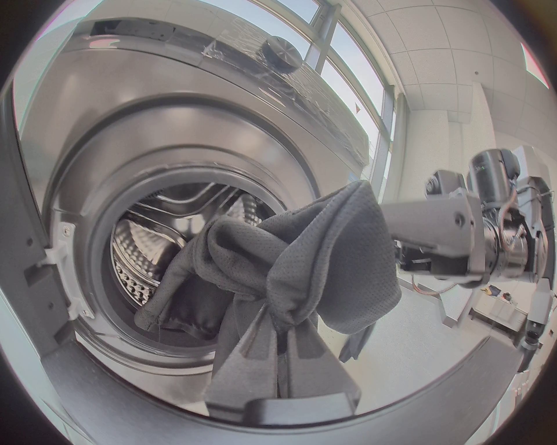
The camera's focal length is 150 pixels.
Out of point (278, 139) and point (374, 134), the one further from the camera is point (374, 134).
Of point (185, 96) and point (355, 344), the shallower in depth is point (185, 96).
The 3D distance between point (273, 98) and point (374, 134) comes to 216.2cm.
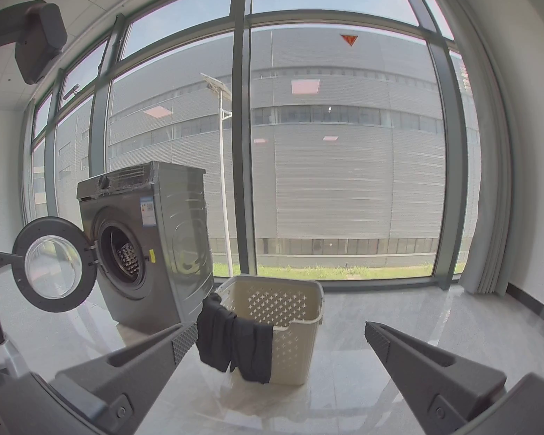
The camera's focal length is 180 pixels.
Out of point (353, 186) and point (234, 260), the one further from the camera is point (234, 260).
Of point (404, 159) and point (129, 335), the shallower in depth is point (129, 335).
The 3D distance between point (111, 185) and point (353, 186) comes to 127.0cm.
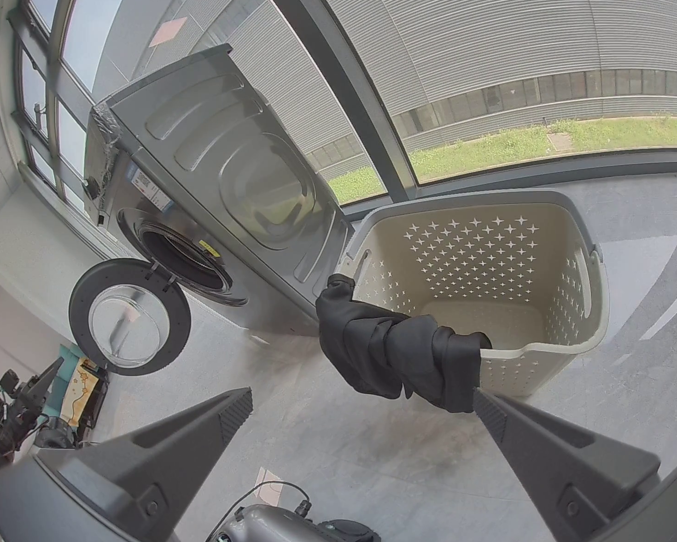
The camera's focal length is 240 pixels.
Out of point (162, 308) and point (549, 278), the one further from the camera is point (162, 308).
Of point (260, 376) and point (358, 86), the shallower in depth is point (358, 86).
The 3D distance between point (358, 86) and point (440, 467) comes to 100.4cm.
